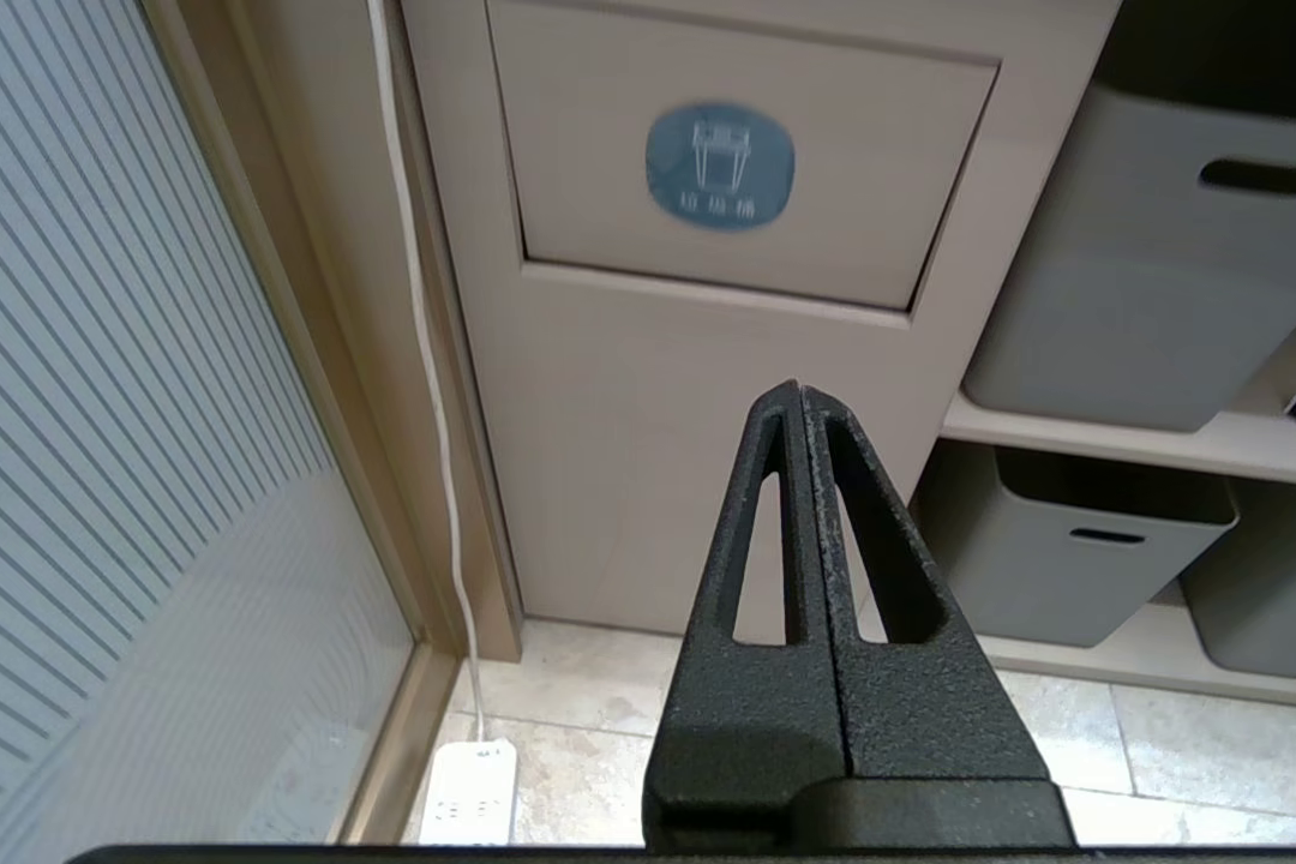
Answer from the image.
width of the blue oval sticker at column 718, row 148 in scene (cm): 10.0
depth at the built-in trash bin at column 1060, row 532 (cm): 82.1
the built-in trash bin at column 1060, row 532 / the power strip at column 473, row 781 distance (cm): 69.3
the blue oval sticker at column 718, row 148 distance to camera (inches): 20.2
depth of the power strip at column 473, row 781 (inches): 34.0
